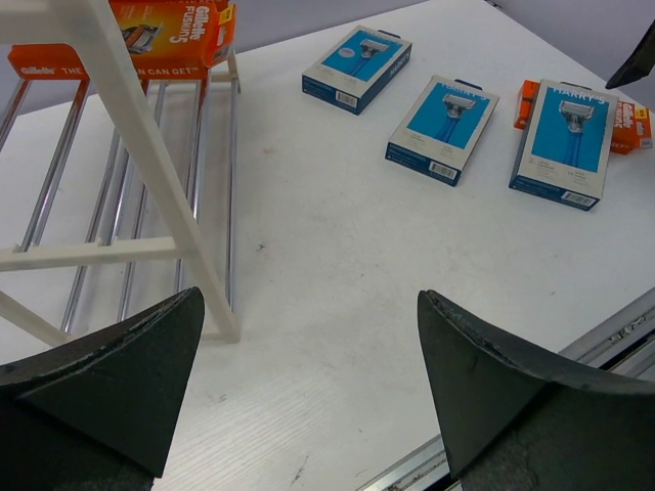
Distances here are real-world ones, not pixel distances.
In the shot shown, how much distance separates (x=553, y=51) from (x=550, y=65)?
5.2 cm

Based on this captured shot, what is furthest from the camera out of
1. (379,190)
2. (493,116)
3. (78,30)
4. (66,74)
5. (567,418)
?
(493,116)

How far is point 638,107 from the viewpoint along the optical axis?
0.64m

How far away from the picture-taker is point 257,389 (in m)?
0.42

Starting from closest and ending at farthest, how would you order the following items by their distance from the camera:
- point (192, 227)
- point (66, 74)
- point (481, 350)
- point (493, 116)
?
point (481, 350)
point (192, 227)
point (66, 74)
point (493, 116)

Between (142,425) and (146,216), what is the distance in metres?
0.48

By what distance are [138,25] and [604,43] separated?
2.678 feet

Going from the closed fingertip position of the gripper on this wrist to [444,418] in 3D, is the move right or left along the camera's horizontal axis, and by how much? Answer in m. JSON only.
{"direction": "right", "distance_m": 0.040}

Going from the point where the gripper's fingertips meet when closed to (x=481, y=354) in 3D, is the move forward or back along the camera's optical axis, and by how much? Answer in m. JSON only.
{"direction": "back", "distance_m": 0.060}

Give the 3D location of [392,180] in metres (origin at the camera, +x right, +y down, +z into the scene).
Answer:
(0.096, -0.100, 0.578)

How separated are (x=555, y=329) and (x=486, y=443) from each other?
0.44 meters

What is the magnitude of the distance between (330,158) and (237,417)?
376 millimetres

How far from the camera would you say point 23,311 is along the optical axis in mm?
348

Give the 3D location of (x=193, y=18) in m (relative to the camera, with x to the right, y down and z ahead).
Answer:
(-0.132, -0.232, 0.399)

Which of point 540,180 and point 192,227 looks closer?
point 192,227

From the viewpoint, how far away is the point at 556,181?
0.54 metres

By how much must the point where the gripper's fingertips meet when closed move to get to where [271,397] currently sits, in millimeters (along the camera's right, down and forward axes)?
(-50, 135, 264)

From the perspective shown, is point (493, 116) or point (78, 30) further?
point (493, 116)

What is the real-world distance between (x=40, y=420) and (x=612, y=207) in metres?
0.68

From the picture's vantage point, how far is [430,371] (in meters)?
0.13

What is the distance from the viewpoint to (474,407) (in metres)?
0.09

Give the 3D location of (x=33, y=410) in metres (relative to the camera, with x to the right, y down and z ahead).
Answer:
(-0.046, 0.025, 0.063)

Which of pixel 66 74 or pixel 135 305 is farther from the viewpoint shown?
pixel 135 305

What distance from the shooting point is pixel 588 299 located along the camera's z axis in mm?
482

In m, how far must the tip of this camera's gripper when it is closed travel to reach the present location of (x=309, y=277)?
0.34

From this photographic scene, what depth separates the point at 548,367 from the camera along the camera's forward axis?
0.08 metres

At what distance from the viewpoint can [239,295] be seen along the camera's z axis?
0.48 metres
